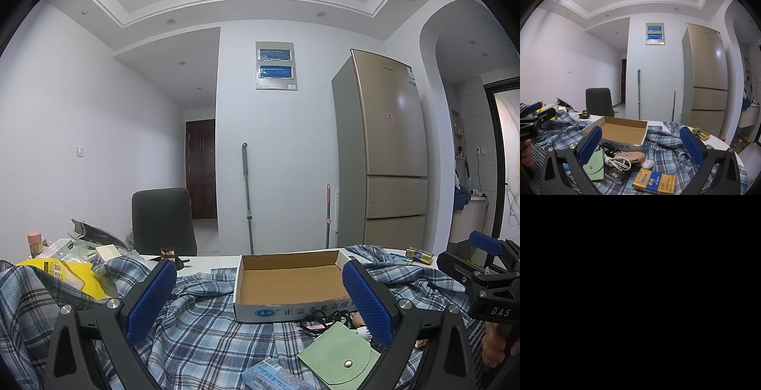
- true distance the spot at (644, 146) to the small white plush seen at (648, 163): 4.5 in
- the black packet seen at (616, 175) depth: 5.9 in
- the small white plush seen at (648, 163) depth from viewpoint: 7.5 in
- camera depth of the empty open cardboard box seen at (622, 133): 15.1 in
- the blue plaid cloth seen at (665, 151) z-depth: 10.7 in
